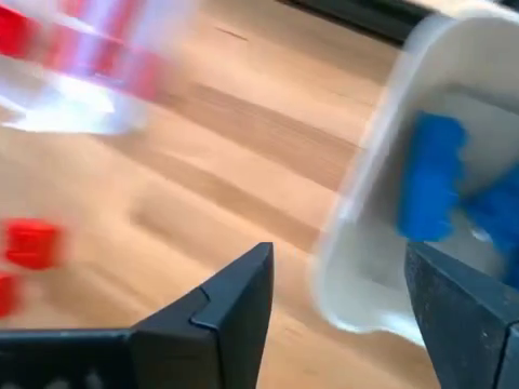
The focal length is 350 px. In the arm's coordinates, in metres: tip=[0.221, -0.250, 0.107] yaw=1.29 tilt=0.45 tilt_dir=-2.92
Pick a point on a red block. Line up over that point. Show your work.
Red block: at (32, 232)
Where the gripper would land: (368, 231)
Error right in the picture ≈ -0.241 m
Error up in the picture ≈ -0.004 m
Picture right, in the arm's axes = (cos(yaw), sin(yaw)) = (cos(1.29), sin(1.29)) = (0.277, 0.961)
Picture up, in the arm's axes = (-sin(yaw), cos(yaw)) = (-0.961, 0.277)
Move = error right × picture right + error up × picture up = -0.241 × (0.277, 0.961) + (-0.004) × (-0.961, 0.277) = (-0.063, -0.233) m
Goal = tip + move = (0.221, -0.250) + (-0.063, -0.233) = (0.158, -0.483) m
Length of the move = √((-0.063)² + (-0.233)²) = 0.241 m
Lined up to begin with (within 0.02 m)? 0.241 ≥ 0.02, so no
